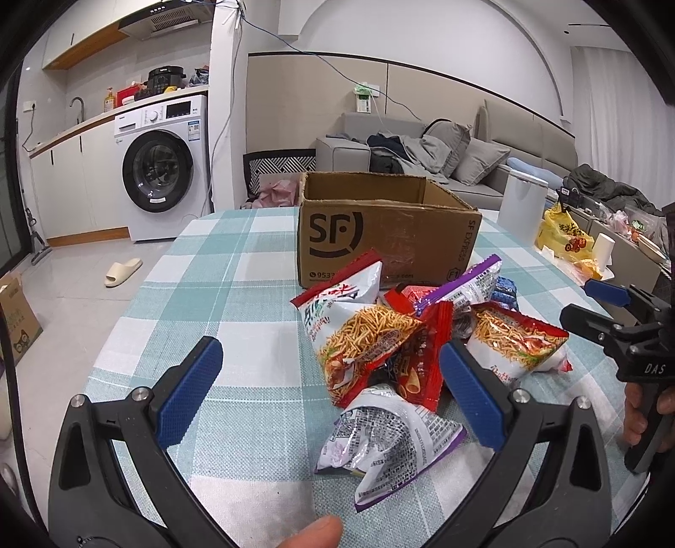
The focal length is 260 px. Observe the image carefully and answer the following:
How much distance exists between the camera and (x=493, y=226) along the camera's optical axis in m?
0.553

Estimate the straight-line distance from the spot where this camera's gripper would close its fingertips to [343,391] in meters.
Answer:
0.078

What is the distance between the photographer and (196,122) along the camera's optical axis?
48.29 inches

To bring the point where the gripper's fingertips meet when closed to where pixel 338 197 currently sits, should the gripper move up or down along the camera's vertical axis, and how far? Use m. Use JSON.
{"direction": "up", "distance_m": 0.147}

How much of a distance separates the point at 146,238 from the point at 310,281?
70.28 inches

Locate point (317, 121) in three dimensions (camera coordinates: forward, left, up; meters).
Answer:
(1.857, 0.105, 1.145)

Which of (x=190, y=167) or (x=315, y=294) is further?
(x=190, y=167)

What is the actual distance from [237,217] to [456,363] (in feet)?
1.775

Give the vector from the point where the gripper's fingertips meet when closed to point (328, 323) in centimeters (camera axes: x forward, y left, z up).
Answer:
(5.9, 0.1, -0.9)

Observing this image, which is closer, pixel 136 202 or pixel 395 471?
pixel 395 471

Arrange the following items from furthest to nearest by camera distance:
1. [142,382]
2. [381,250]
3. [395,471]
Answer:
[381,250] → [142,382] → [395,471]

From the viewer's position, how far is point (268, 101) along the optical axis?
173.4 centimetres

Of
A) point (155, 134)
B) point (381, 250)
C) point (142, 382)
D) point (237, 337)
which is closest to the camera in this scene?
point (142, 382)

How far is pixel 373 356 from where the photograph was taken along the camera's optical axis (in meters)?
0.173

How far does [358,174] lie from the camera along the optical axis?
411 millimetres

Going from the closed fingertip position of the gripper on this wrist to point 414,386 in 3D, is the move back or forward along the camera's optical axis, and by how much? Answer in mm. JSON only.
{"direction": "forward", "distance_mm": 38}

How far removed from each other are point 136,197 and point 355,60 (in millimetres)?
1937

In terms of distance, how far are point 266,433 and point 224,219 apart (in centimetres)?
47.5

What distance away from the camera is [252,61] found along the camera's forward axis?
5.030ft

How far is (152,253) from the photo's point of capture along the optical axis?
1.422 meters

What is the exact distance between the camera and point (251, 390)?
196mm

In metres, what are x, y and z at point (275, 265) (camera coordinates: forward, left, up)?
(0.376, 0.080, -0.001)

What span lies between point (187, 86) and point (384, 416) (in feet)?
6.123

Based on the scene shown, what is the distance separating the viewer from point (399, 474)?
105 millimetres

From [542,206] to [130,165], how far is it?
2116mm

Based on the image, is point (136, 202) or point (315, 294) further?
point (136, 202)

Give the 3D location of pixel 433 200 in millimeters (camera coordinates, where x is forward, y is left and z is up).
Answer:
(393, -168, 105)
